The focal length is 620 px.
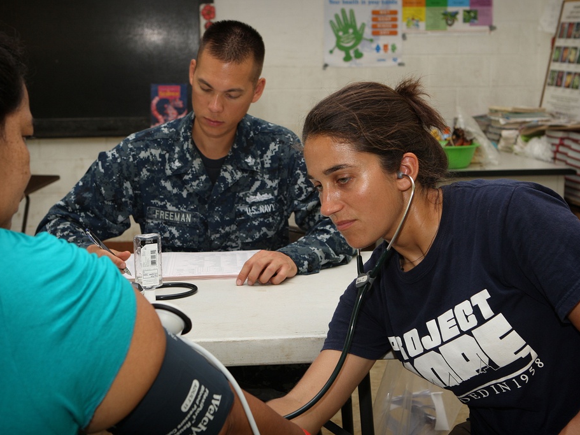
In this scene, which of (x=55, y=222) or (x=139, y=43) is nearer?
(x=55, y=222)

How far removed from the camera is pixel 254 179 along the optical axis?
2135 mm

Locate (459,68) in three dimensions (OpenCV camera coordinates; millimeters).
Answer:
(1026, -899, 3738)

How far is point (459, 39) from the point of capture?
12.2 ft

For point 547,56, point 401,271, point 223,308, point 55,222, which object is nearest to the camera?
point 401,271

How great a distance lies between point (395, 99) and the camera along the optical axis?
1.24m

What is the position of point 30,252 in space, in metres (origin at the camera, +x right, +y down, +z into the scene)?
(-0.28, 0.04, 0.66)

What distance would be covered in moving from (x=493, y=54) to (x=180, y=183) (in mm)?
2474

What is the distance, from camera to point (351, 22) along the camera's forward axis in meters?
3.60

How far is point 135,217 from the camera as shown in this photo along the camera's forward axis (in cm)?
213

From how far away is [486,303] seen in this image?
3.66 ft

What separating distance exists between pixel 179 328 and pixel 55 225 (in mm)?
1166

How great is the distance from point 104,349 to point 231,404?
0.62 ft

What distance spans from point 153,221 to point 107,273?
1.41 m

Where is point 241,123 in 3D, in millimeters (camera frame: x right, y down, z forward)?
(-171, -333, 2188)

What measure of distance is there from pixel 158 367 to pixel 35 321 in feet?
0.47

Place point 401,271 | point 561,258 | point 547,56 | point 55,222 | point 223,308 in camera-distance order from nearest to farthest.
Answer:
point 561,258 < point 401,271 < point 223,308 < point 55,222 < point 547,56

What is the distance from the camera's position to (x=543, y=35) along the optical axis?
12.4 ft

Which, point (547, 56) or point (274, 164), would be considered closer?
point (274, 164)

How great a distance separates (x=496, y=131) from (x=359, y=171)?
8.92ft

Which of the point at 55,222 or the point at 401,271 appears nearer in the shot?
the point at 401,271

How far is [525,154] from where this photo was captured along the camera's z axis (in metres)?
3.43

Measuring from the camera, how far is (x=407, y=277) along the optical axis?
1.20 m
